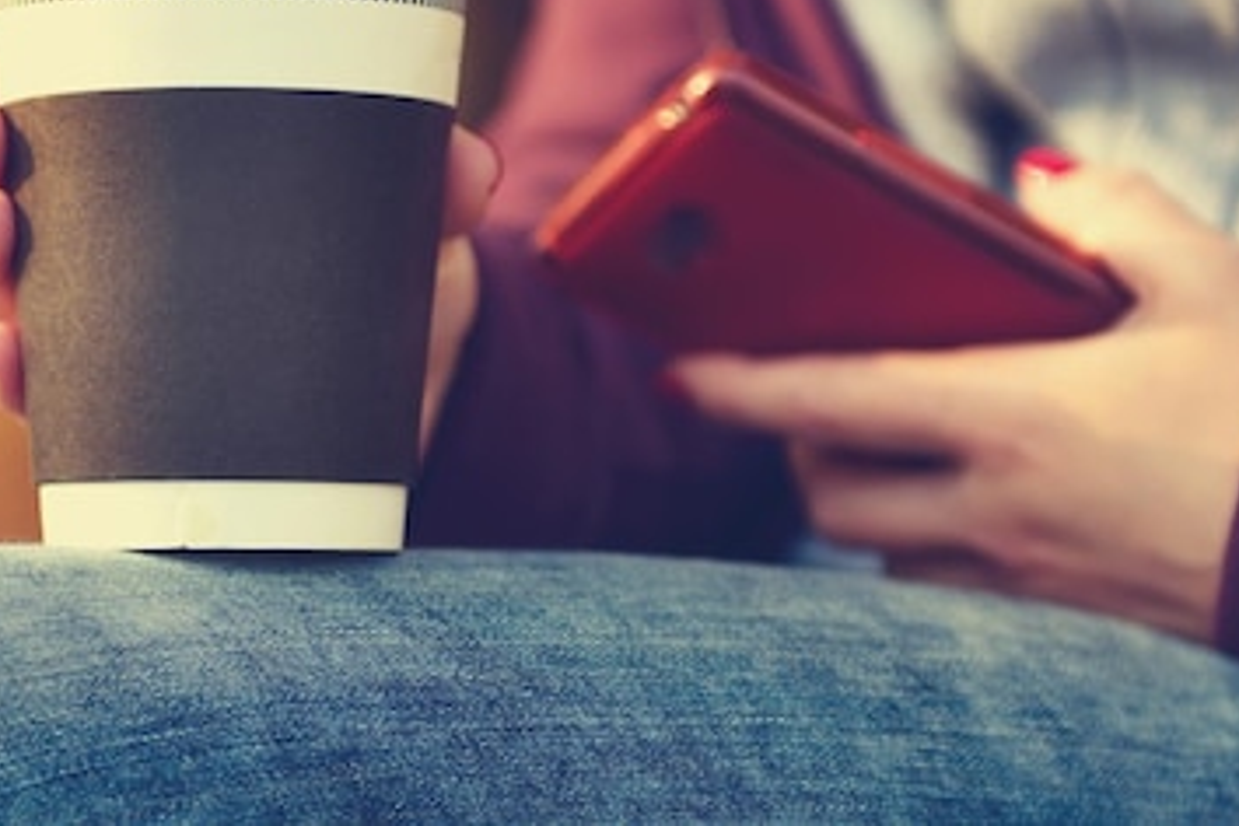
dist the smartphone near (803, 232) to the coffee cup near (222, 159) ... 17.2 centimeters
farther from lens, the smartphone near (803, 232) or the coffee cup near (222, 159) ... the smartphone
